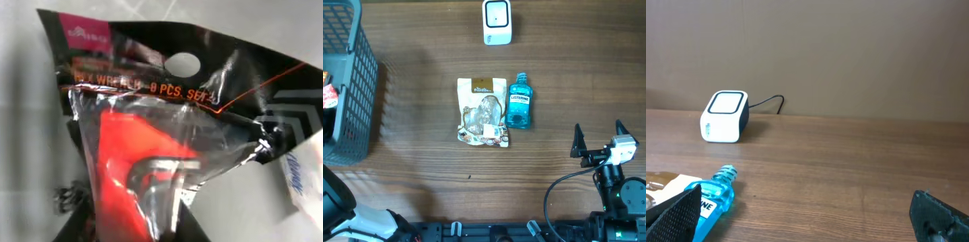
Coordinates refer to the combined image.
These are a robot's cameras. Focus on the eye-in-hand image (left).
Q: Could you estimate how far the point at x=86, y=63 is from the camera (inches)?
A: 3.2
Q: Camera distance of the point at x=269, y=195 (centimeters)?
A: 13.3
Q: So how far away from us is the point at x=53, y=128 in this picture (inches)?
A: 3.6
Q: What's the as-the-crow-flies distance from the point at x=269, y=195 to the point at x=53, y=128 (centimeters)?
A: 10.7
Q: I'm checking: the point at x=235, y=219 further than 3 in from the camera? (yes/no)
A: Yes
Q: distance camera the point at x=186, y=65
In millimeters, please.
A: 90
